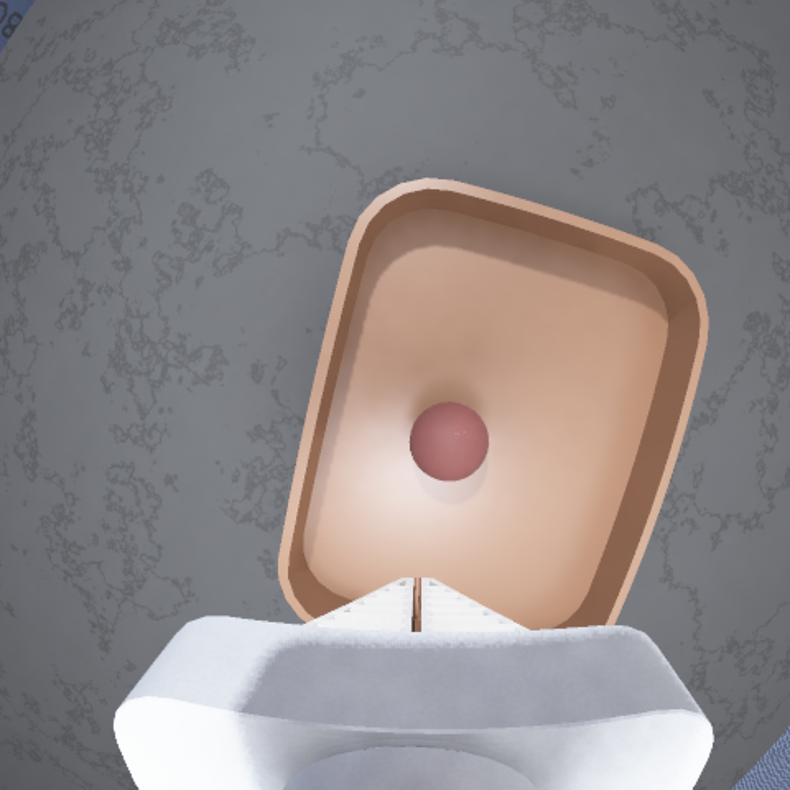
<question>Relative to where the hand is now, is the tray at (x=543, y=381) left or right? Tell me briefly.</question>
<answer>Right!</answer>
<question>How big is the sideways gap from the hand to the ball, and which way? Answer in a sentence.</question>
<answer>It's 0.013 metres to the right.</answer>
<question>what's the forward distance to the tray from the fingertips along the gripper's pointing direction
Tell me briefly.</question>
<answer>0.129 metres or so.</answer>
